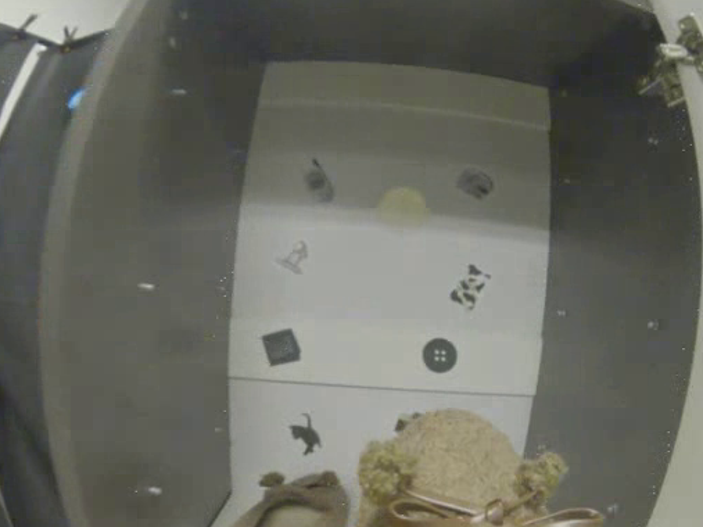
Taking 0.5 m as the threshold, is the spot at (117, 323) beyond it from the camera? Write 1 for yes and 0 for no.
0
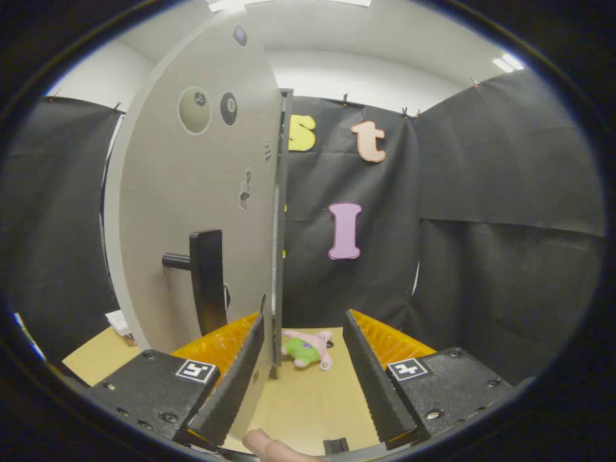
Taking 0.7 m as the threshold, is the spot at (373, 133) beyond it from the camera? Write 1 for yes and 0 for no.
1
